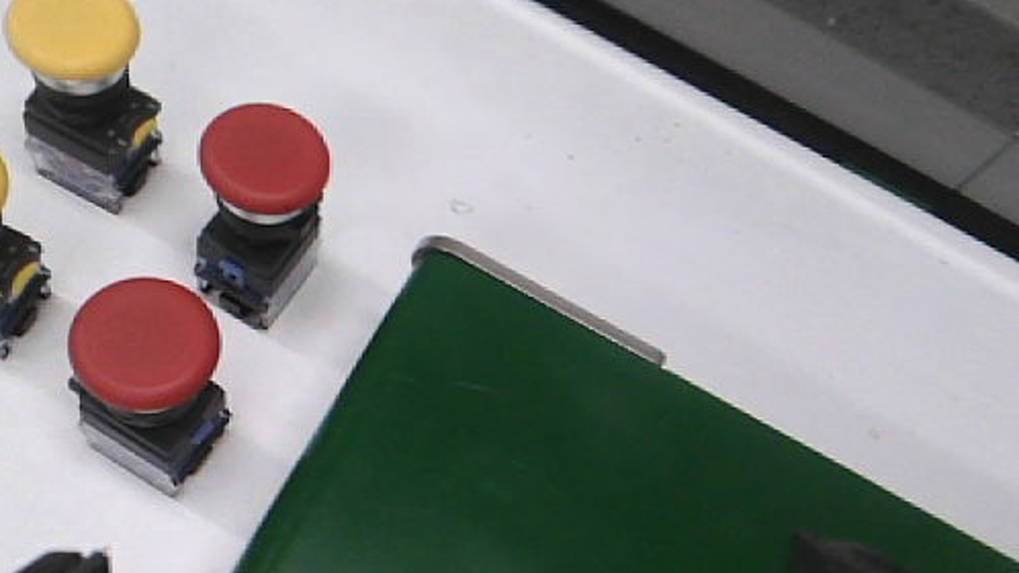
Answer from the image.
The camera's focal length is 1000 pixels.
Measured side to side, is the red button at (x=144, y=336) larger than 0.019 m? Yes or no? Yes
